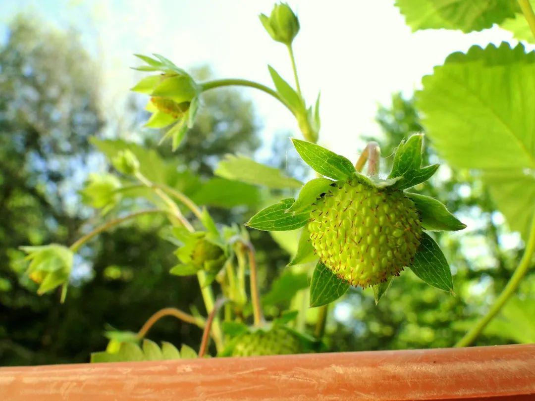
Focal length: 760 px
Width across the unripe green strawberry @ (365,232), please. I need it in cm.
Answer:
Roughly 2.1 centimetres.
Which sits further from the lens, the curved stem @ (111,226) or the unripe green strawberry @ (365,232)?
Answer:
The curved stem lies farther out.
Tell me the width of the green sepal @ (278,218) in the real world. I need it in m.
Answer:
I'd put it at 0.005 metres.
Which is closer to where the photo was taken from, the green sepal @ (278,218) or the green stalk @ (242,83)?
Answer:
The green sepal is the nearer one.
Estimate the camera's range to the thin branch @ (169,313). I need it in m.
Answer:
About 0.202 metres.
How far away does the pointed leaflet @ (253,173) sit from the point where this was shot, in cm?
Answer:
Looks like 18.9 centimetres.
